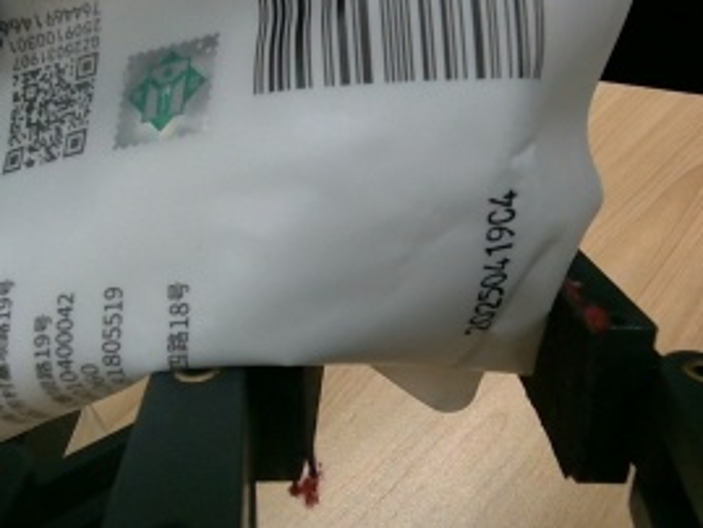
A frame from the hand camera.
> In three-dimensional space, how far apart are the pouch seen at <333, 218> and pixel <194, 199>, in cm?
1.6 cm
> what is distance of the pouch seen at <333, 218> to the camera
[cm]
6.0 cm
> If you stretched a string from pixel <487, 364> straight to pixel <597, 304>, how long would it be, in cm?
1.6 cm
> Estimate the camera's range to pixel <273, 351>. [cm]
6.3 cm
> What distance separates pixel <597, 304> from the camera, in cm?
7.3 cm
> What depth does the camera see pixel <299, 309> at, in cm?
6.2 cm
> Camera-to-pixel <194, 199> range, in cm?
6.3 cm
